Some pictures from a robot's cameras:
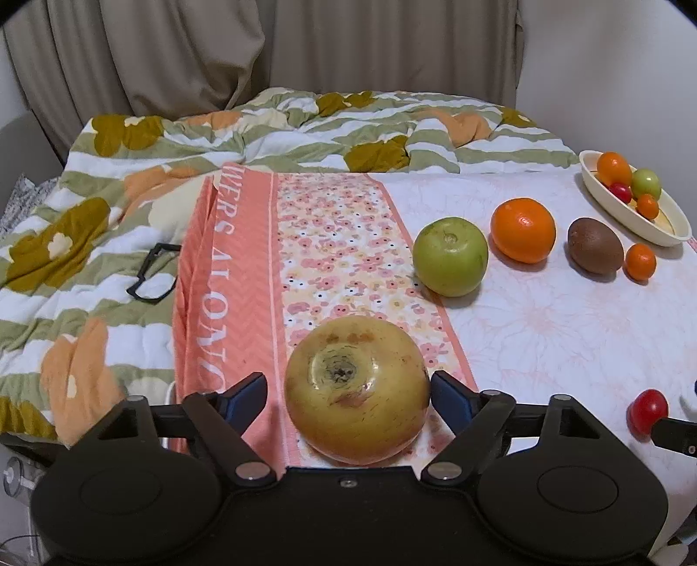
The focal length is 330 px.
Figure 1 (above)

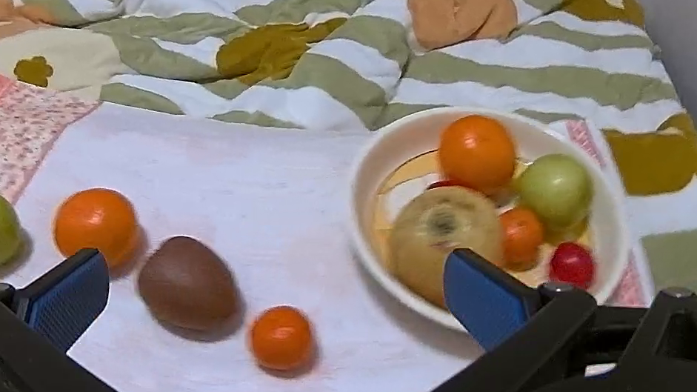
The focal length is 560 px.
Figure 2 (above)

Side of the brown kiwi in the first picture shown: right.
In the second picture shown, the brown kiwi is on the left.
